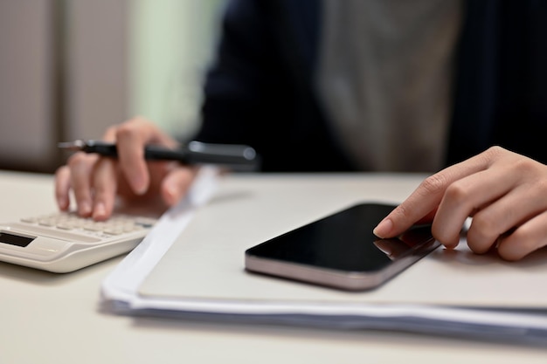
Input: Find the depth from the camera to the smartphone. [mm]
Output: Maybe 376 mm.
